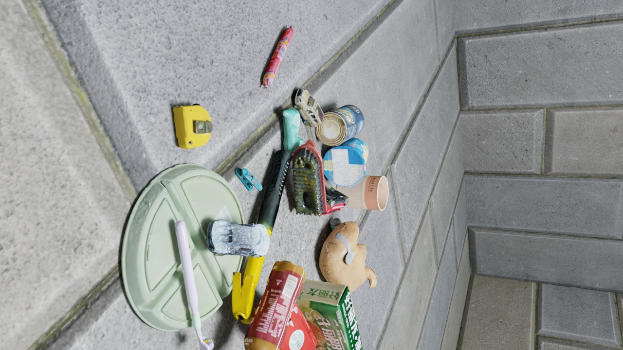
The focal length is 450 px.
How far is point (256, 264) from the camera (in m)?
0.729
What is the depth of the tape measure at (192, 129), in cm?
60.6
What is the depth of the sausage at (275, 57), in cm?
79.8
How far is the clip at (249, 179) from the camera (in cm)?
72.8
